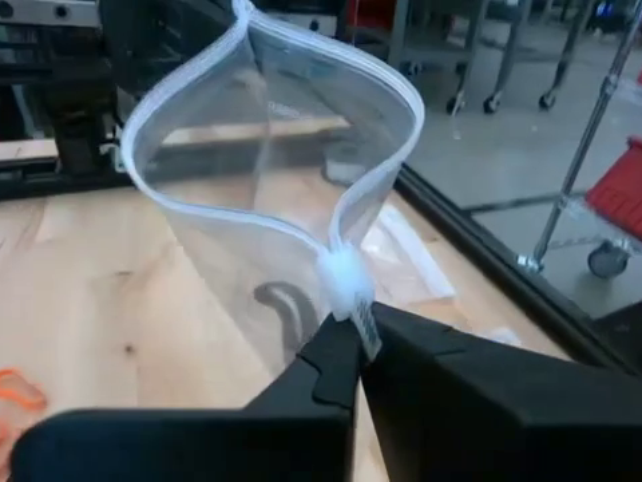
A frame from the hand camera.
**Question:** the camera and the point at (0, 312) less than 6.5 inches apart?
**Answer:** nope

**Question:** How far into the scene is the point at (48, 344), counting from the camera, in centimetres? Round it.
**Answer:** roughly 32 centimetres

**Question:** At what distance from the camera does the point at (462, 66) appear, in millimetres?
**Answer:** roughly 3195 millimetres

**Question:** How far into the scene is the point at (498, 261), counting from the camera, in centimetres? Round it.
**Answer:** roughly 41 centimetres

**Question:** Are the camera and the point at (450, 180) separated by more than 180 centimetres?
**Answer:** yep

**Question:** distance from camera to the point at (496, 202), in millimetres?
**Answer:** roughly 2063 millimetres

